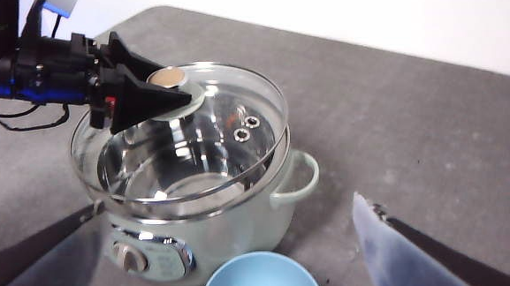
<question>Are your fingers closer to the lid at (210, 114) or the pot at (245, 237)?</question>
<answer>the pot</answer>
